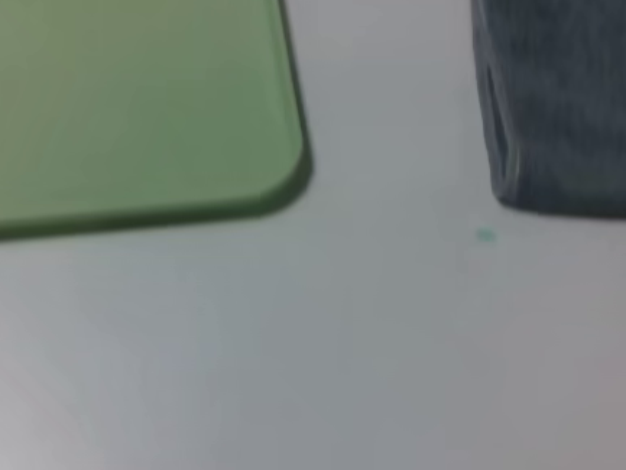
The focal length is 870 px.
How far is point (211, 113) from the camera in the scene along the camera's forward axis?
1.450 ft

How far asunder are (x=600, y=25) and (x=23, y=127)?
0.30m

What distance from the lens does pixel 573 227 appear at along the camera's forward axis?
42.4cm

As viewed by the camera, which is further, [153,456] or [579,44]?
[579,44]

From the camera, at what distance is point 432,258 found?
41.0 cm

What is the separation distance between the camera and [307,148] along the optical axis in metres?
0.44

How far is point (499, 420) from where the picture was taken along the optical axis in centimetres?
37.2

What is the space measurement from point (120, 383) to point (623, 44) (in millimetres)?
311

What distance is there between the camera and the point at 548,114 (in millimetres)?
444

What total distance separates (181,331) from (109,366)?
0.03 m

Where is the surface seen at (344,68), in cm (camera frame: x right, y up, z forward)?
(1.7, 8.8, 46.6)

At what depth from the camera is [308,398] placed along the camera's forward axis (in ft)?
1.22

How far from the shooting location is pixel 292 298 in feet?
1.29

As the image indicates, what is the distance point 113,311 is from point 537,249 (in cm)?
19.7

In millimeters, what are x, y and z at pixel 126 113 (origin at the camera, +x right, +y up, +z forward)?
(-94, 61, 439)

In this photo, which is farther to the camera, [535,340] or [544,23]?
[544,23]

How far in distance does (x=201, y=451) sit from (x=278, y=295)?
7.8 cm

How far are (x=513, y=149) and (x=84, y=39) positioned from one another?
228mm

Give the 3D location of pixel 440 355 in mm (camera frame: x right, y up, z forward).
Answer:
(55, -52, 386)

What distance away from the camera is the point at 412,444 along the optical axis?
14.34 inches
